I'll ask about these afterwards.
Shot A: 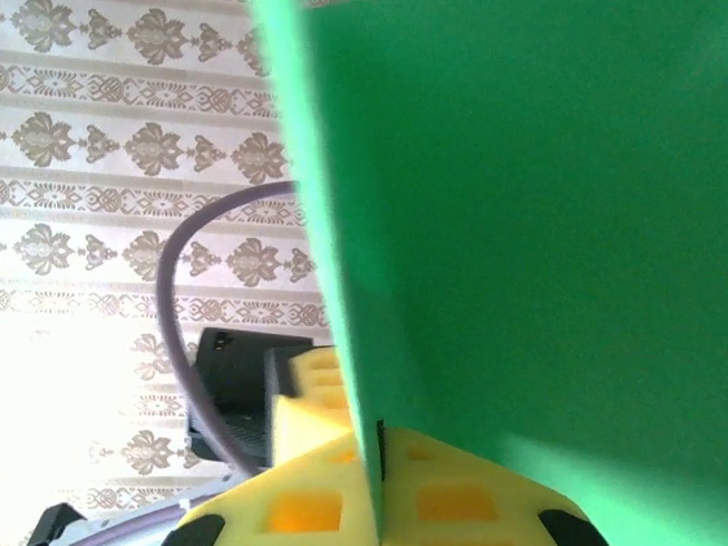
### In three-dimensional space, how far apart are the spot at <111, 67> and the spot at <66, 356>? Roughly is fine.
The distance is about 15 inches.

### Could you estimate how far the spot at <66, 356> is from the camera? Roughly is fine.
Its depth is about 27 inches.

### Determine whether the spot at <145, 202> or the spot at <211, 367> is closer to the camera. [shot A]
That would be the spot at <211, 367>.

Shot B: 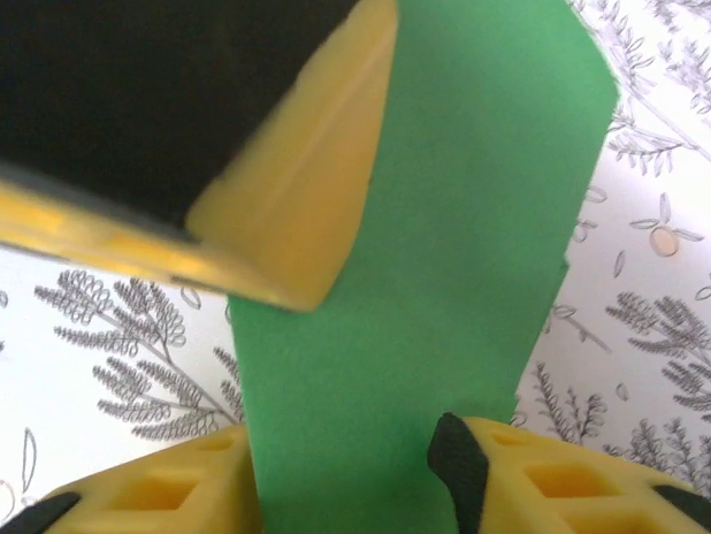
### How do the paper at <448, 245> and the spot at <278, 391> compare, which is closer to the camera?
It's the spot at <278, 391>.

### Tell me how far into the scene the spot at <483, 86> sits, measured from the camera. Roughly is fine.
5 inches from the camera.

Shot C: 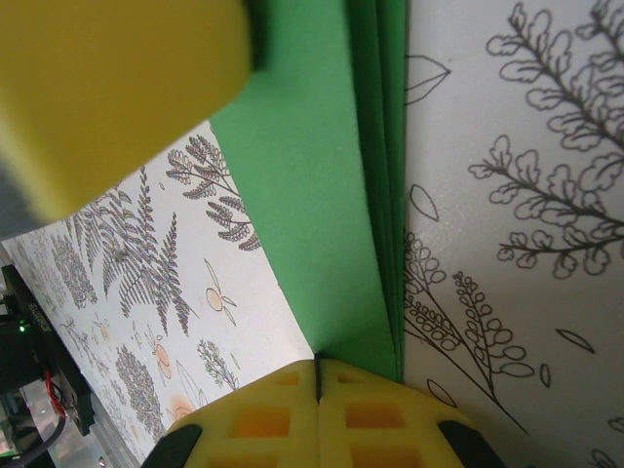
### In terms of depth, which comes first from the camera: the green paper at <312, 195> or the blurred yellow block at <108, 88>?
The blurred yellow block is closest.

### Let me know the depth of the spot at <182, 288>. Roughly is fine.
Maybe 5 inches.

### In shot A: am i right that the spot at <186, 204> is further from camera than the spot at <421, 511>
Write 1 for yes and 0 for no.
1

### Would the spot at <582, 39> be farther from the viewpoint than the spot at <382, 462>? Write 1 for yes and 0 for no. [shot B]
1

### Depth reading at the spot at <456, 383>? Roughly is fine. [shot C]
Roughly 3 inches from the viewpoint.

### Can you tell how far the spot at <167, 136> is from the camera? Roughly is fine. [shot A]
Around 26 inches.

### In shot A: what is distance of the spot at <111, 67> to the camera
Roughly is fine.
Roughly 25 inches from the viewpoint.

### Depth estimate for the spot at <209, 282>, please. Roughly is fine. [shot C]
It's 5 inches away.

